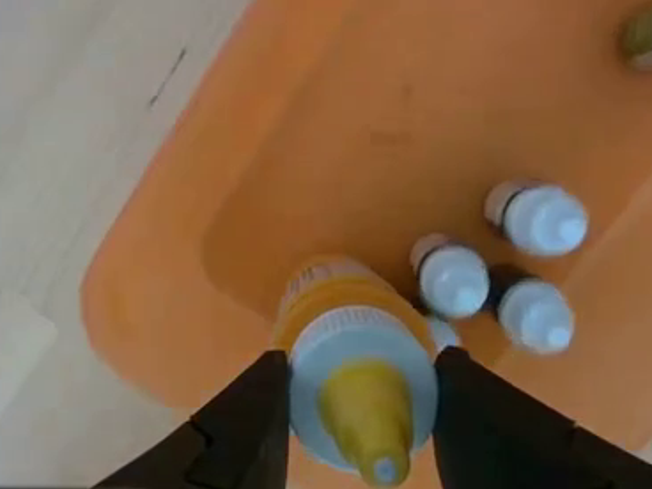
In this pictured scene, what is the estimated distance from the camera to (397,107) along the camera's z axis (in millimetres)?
184

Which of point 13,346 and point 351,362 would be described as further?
point 13,346

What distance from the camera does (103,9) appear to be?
181mm

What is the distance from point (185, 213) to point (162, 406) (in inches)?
2.80

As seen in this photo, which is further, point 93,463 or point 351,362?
point 93,463

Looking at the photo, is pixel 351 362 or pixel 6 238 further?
pixel 6 238

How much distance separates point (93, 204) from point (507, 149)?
0.14 m

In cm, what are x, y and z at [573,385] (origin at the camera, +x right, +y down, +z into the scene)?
(8.4, 4.8, 19.8)

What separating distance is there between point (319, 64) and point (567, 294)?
0.11 meters

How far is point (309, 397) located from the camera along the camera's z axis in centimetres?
9.1

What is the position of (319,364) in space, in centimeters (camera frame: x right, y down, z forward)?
(-0.1, 1.9, 9.1)

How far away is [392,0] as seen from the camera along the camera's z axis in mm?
180

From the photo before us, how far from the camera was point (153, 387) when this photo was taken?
201 millimetres

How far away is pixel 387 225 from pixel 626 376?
96mm

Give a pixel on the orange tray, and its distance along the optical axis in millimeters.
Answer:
[286,149], 187 millimeters

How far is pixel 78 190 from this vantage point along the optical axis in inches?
7.47

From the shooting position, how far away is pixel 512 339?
17.7cm

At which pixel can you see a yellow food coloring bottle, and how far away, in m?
[360, 380], 0.087 m

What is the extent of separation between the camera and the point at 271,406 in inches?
3.08
